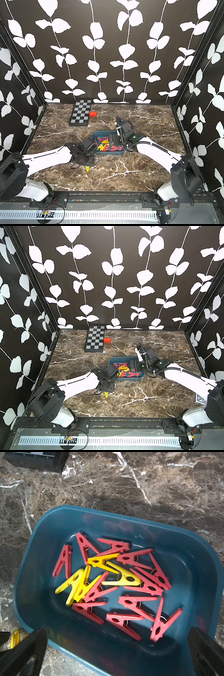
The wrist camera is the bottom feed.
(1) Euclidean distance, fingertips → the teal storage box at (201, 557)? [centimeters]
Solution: 13.4cm
